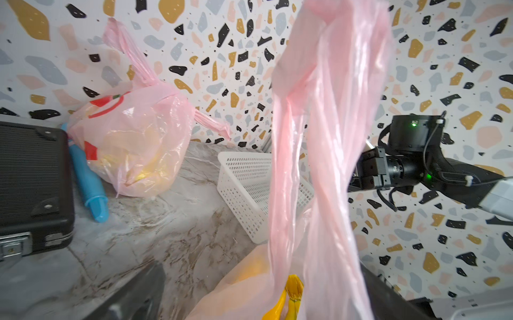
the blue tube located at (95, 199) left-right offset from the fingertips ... Left by 10.4 inches
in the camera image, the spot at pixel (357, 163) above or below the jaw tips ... Above
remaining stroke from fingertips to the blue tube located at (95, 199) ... 7.2 inches
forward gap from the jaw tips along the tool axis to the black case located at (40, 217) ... 4.2 inches
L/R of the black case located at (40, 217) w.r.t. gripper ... Left
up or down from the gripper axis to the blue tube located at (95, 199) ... Down
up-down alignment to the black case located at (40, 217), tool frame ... Down by 2.4 inches
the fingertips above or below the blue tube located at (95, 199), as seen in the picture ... Below
